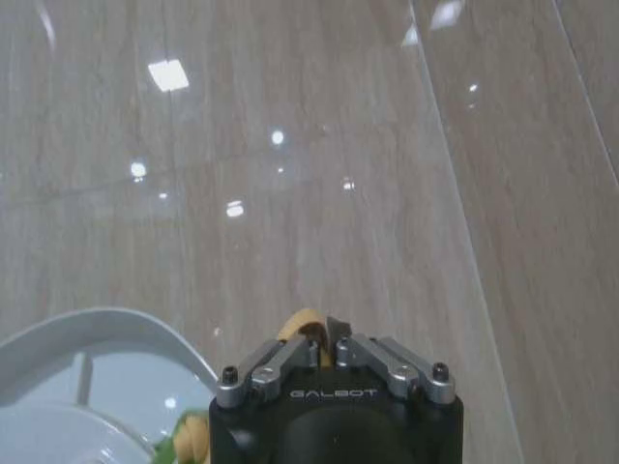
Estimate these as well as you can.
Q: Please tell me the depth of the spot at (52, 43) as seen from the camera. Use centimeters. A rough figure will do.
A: 58
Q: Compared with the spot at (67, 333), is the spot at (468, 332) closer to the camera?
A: No.
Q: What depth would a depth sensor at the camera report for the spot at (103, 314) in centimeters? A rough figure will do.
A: 25
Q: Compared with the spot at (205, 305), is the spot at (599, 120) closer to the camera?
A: Yes.
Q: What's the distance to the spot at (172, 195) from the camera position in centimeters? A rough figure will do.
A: 53
